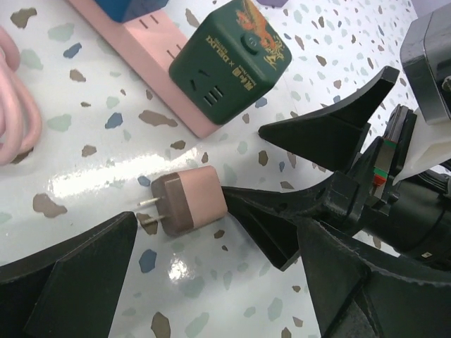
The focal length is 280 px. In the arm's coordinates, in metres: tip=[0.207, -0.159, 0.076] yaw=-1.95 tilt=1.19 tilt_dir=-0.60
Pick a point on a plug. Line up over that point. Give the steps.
Plug: at (188, 198)
Going straight down, the gripper lands at: (185, 223)
Gap right in the picture ≈ 0.002 m
Gap up in the picture ≈ 0.018 m
Picture right, in the arm's axes = (cos(yaw), sin(yaw)) = (cos(-1.95), sin(-1.95)) = (-0.370, -0.929)
Picture up, in the arm's axes = (-sin(yaw), cos(yaw)) = (0.929, -0.370)
Move = gap right × picture right + gap up × picture up = 0.002 × (-0.370, -0.929) + 0.018 × (0.929, -0.370) = (0.016, -0.009) m
New position = tip + move = (0.207, -0.159) + (0.016, -0.009) = (0.223, -0.168) m
Length of the move = √(0.016² + (-0.009)²) = 0.018 m
Lined up already (within 0.02 m)? 0.018 < 0.02, so yes
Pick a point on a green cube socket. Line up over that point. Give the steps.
Green cube socket: at (234, 59)
Going straight down, the gripper lands at: (185, 223)
Gap right in the picture ≈ 0.003 m
Gap up in the picture ≈ 0.092 m
Picture right, in the arm's axes = (cos(yaw), sin(yaw)) = (cos(-1.95), sin(-1.95)) = (-0.370, -0.929)
Picture up, in the arm's axes = (-sin(yaw), cos(yaw)) = (0.929, -0.370)
Move = gap right × picture right + gap up × picture up = 0.003 × (-0.370, -0.929) + 0.092 × (0.929, -0.370) = (0.084, -0.037) m
New position = tip + move = (0.207, -0.159) + (0.084, -0.037) = (0.291, -0.196) m
Length of the move = √(0.084² + (-0.037)²) = 0.092 m
Lined up already (within 0.02 m)? 0.092 ≥ 0.02, so no
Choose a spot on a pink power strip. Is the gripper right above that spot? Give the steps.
Pink power strip: at (148, 41)
Going straight down, the gripper lands at: (185, 223)
Gap right in the picture ≈ -0.038 m
Gap up in the picture ≈ 0.126 m
Picture right, in the arm's axes = (cos(yaw), sin(yaw)) = (cos(-1.95), sin(-1.95)) = (-0.370, -0.929)
Picture up, in the arm's axes = (-sin(yaw), cos(yaw)) = (0.929, -0.370)
Move = gap right × picture right + gap up × picture up = -0.038 × (-0.370, -0.929) + 0.126 × (0.929, -0.370) = (0.131, -0.011) m
New position = tip + move = (0.207, -0.159) + (0.131, -0.011) = (0.338, -0.170) m
Length of the move = √(0.131² + (-0.011)²) = 0.131 m
Lined up (within 0.02 m)? 0.131 ≥ 0.02, so no
